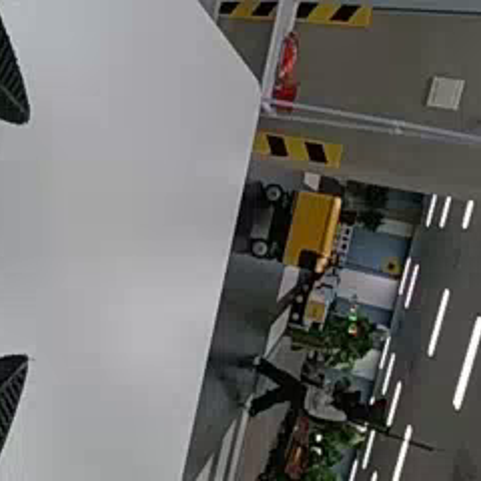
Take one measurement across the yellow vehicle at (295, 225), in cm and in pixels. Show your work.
Real size ≈ 69.9 cm
Edges: (288, 263), (303, 190)
Size in pixels = √((303 - 288)² + (263 - 190)²) = 75 px
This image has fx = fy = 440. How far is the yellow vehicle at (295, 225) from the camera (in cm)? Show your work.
Distance from the camera = focal length · real size / size in pixels = 440 · 69.9 / 75 = 410.1 cm
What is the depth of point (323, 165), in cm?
215.8
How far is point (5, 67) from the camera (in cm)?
13.9
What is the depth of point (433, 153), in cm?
187.9
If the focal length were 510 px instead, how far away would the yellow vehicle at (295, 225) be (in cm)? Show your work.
Distance from the camera = focal length · real size / size in pixels = 510 · 69.9 / 75 = 475.3 cm
